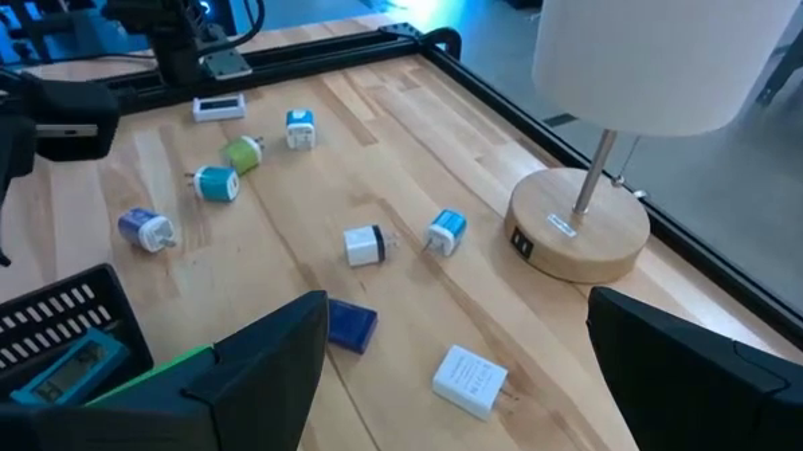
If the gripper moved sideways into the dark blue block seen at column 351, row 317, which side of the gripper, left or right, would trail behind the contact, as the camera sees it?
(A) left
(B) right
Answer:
B
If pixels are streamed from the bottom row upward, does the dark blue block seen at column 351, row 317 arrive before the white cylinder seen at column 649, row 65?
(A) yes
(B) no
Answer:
A
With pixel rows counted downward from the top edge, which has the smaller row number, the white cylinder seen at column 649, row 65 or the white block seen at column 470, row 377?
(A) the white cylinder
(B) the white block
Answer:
A
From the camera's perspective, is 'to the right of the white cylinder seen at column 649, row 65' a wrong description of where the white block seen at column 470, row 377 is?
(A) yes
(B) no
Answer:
A
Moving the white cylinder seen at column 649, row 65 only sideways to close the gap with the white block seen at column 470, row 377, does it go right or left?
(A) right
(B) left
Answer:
B
